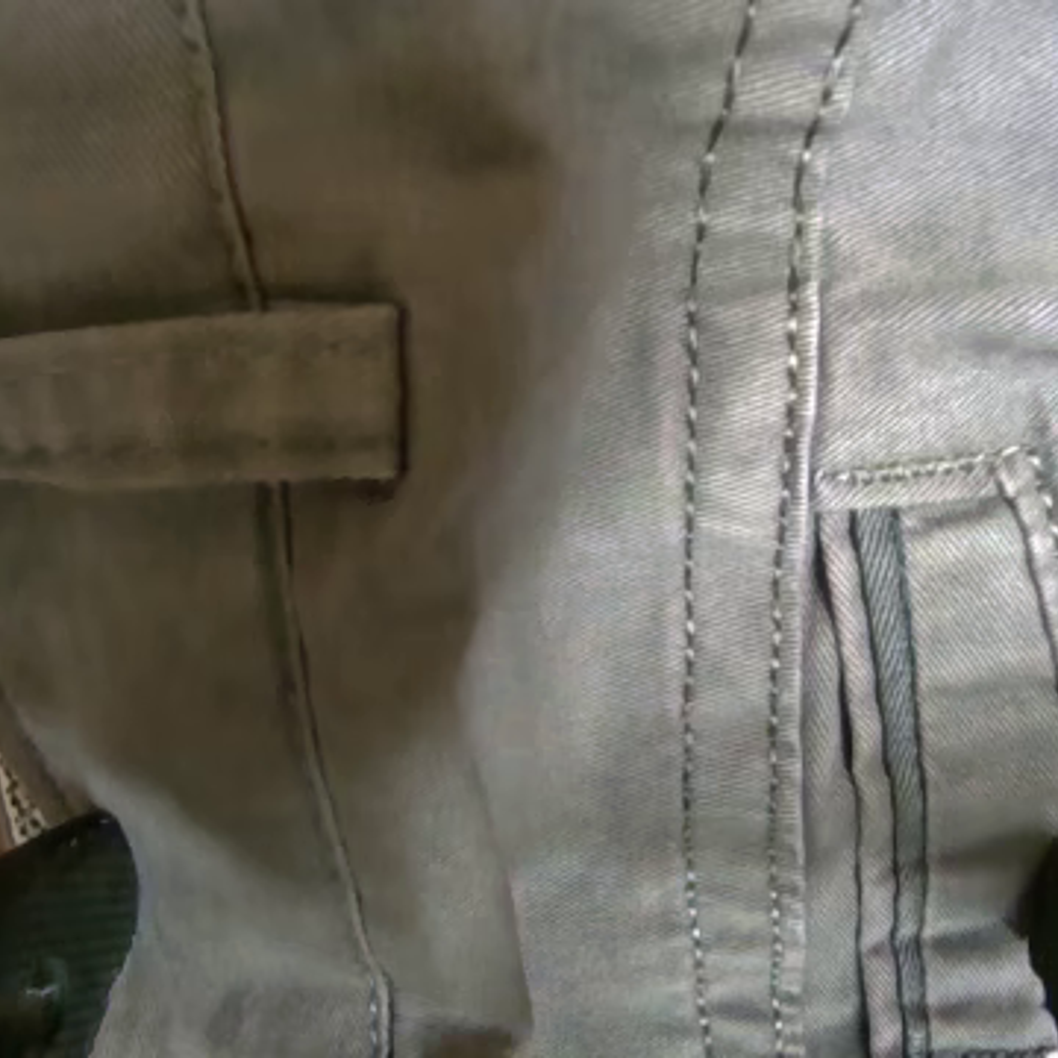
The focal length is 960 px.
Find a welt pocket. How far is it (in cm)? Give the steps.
Pixel: (245, 395)
Opposite edges: (76, 331), (81, 487)
Size in the image = sqrt((81 - 76)^2 + (487 - 331)^2) = 156 px
True size ≈ 1.4 cm
Distance = focal length * true size / size in the image = 960 * 1.4 / 156 = 8.6 cm
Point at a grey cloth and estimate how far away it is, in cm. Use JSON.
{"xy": [938, 530], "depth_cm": 8.4}
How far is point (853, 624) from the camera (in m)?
0.09
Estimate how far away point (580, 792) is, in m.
0.09
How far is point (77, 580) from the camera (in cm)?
8.8
